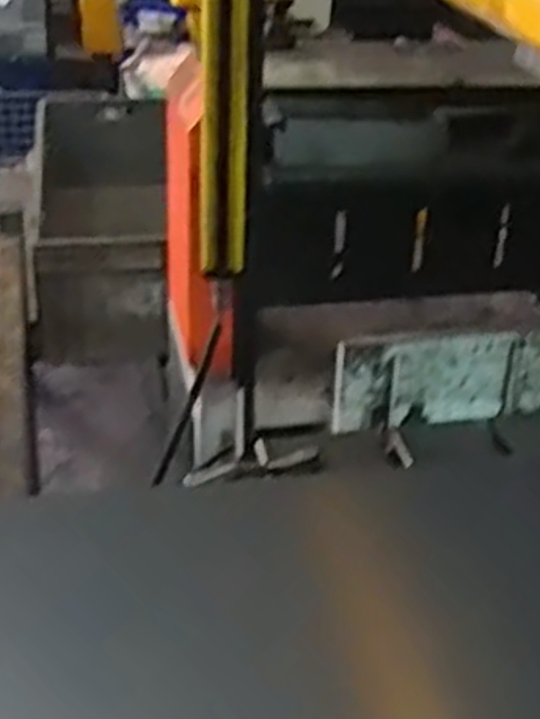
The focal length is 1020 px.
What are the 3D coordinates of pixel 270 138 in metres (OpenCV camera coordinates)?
(0.001, -0.297, 1.352)

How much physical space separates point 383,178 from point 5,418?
63.6 centimetres

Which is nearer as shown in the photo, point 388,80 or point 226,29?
point 226,29

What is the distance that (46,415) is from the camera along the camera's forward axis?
2.776 m

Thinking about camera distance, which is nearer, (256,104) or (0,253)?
(256,104)

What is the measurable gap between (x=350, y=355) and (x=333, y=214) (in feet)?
0.791

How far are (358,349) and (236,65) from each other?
1.356 feet

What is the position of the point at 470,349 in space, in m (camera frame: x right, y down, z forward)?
(0.273, -0.014, 1.374)

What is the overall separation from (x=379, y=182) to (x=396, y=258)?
144 millimetres

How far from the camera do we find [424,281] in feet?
5.216

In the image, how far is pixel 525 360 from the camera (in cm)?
139.0

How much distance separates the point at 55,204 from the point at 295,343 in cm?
139.4

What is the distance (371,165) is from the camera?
4.686ft

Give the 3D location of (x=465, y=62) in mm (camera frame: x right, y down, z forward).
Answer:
(284, -432, 1431)

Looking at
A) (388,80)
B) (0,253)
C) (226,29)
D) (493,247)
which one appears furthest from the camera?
(0,253)

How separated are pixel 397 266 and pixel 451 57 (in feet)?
1.072

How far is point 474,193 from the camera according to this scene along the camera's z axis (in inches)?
59.03

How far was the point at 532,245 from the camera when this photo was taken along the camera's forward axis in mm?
1573

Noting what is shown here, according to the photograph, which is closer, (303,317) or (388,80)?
(388,80)

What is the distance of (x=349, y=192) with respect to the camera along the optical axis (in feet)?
4.770

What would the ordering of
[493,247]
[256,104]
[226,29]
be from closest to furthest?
[226,29], [256,104], [493,247]

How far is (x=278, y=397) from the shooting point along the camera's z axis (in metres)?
1.540

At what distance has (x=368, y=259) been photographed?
5.071 ft
